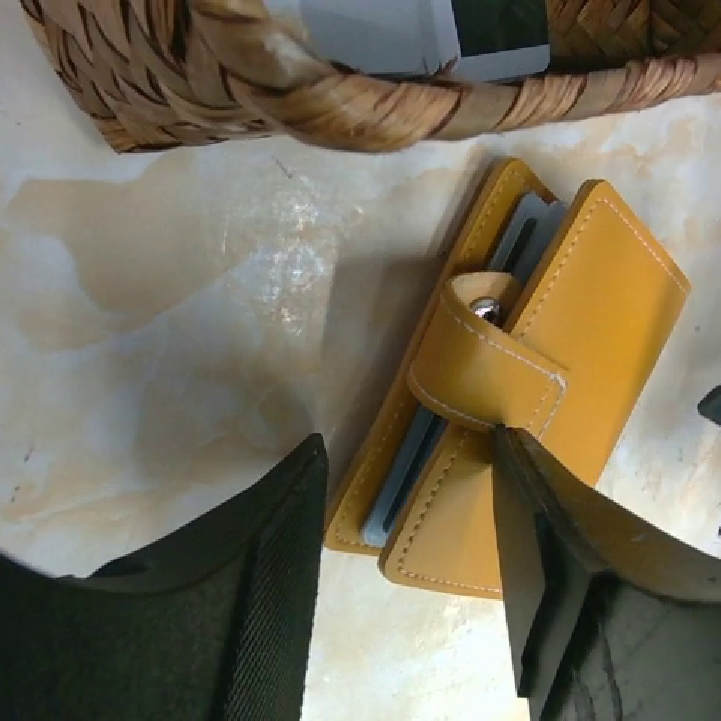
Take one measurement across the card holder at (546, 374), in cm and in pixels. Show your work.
Actual size ≈ 10.4 cm
Edges: (420, 586), (610, 187)
Size in pixels = sqrt((610 - 420)^2 + (586 - 187)^2) = 442 px
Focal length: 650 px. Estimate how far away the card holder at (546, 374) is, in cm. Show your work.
Distance from the camera = focal length * actual size / size in pixels = 650 * 10.4 / 442 = 15.3 cm
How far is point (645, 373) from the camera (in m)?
0.182
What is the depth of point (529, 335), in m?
0.148
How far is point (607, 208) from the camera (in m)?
0.149
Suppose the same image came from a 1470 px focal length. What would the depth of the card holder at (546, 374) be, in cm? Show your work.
Distance from the camera = focal length * actual size / size in pixels = 1470 * 10.4 / 442 = 34.6 cm
